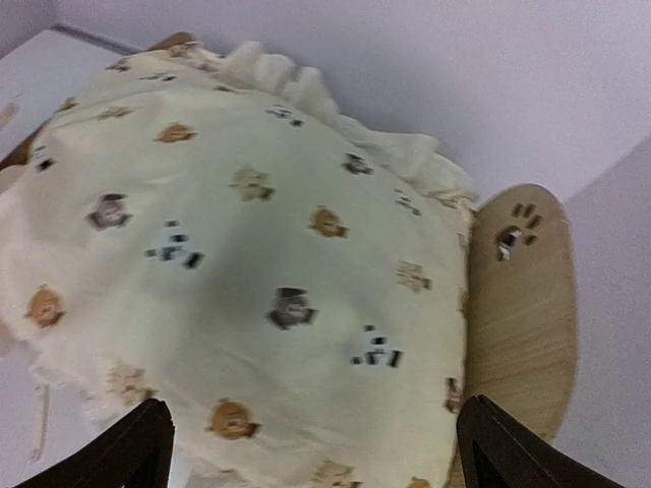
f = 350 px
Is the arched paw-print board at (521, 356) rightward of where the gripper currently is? yes
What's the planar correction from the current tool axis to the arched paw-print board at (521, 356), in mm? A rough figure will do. Move 168 millimeters right and 102 millimeters down.
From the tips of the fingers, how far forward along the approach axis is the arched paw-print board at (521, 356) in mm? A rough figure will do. 115 millimeters in the pointing direction.
